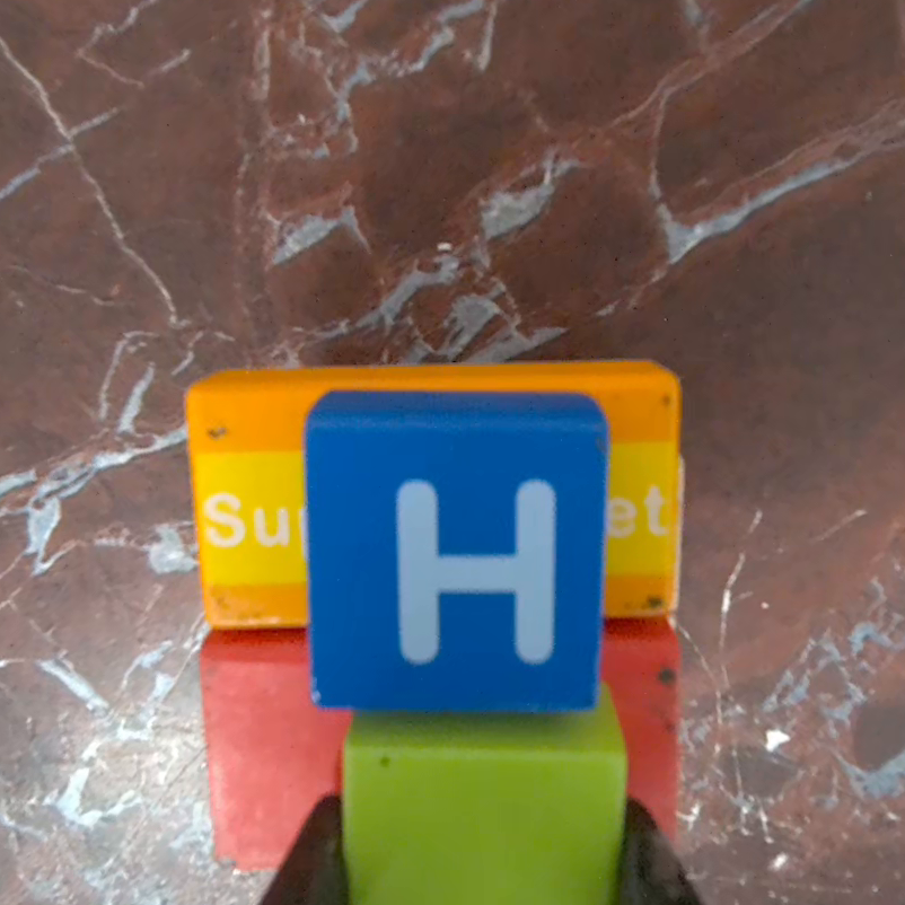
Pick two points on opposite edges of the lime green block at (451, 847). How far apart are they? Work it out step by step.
Physical size ≈ 3.0 cm
Opposite edges: (342, 846), (621, 850)
Apparent size = √((621 - 342)² + (850 - 846)²) = 279 px
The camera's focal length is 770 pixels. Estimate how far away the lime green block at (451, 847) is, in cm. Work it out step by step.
Distance from the camera = focal length × physical size / apparent size = 770 × 3.0 / 279 = 8.3 cm
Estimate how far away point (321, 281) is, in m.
0.13
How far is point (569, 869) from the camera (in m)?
0.08
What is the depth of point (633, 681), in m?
0.09
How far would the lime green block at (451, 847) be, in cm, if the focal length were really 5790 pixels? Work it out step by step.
Distance from the camera = focal length × physical size / apparent size = 5790 × 3.0 / 279 = 62.3 cm
